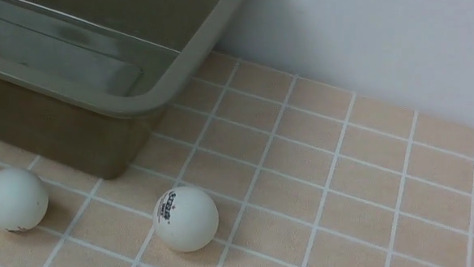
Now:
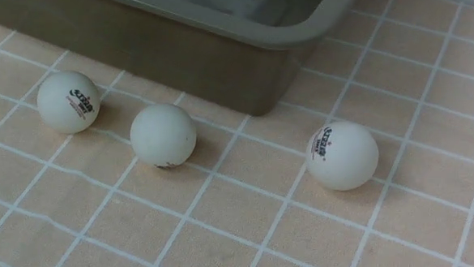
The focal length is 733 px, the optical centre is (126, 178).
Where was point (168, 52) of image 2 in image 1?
[20, 117]
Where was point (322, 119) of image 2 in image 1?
[170, 183]
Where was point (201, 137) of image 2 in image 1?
[53, 201]
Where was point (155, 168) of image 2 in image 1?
[7, 232]
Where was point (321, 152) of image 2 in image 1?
[166, 215]
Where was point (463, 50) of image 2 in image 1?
[298, 119]
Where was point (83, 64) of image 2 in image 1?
out of view
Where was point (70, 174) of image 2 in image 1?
out of view
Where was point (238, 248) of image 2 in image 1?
out of view
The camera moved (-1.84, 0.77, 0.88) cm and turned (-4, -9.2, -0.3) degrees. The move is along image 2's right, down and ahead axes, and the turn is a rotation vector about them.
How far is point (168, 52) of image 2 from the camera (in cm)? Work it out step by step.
In image 1: (20, 117)
Lens distortion: small
With the camera's turn undone = (20, 117) rotated by (4, 9.2, 0.3) degrees = (139, 66)
Shift in x = 139 - 168 = -29 px
Pixels from centre = 139 - 126 = 13 px
Depth = (focal length · move right - pixels from centre · move ahead) / shift = (733 · (-1.84) - 13 · 0.88) / (-29) = (-1348.72 - 11.44) / (-29) = -1360.16 / (-29) = 46.9 cm
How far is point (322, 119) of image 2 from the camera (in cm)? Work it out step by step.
In image 1: (170, 183)
Lens distortion: small
With the camera's turn undone = (170, 183) rotated by (4, 9.2, 0.3) degrees = (291, 132)
Shift in x = 291 - 322 = -31 px
Pixels from centre = 291 - 126 = 165 px
Depth = (focal length · move right - pixels from centre · move ahead) / shift = (733 · (-1.84) - 165 · 0.88) / (-31) = (-1348.72 - 145.2) / (-31) = -1493.92 / (-31) = 48.2 cm
